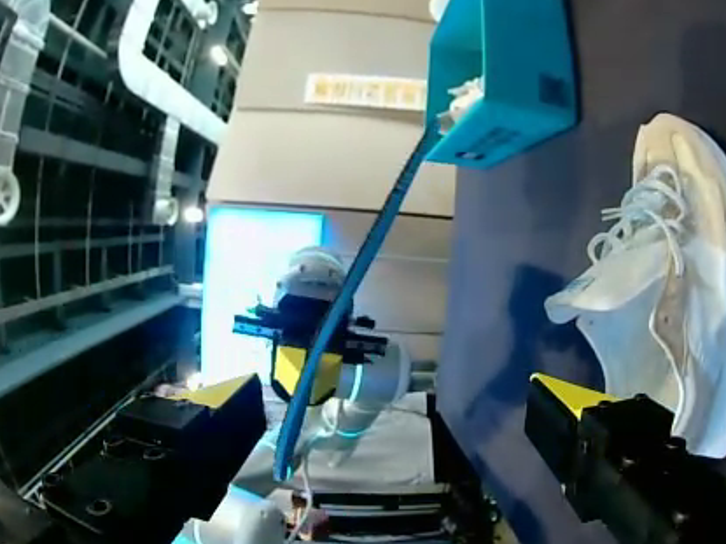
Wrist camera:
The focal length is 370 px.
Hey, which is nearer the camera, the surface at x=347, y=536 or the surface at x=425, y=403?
The closer one is the surface at x=425, y=403.
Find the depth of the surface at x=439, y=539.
Looks like 2.18 metres.
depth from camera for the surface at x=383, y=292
Its depth is about 2.14 metres.
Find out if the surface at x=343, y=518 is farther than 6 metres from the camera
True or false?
False.
